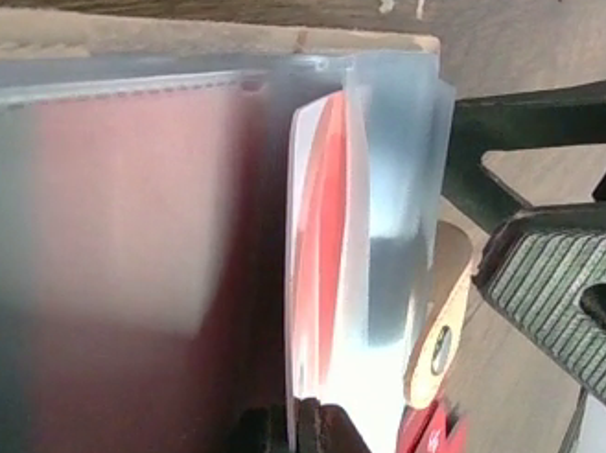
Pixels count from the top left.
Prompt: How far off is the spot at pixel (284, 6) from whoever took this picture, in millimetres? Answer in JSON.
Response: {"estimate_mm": 103}

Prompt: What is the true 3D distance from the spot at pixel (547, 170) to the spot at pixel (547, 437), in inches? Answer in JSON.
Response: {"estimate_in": 11.5}

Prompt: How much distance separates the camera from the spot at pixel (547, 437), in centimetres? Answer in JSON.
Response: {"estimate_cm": 52.6}

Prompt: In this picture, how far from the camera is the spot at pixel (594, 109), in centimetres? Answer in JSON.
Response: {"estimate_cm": 15.1}

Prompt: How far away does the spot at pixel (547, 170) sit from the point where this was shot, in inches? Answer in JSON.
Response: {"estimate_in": 11.9}

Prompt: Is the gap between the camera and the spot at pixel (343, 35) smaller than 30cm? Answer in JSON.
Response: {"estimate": true}

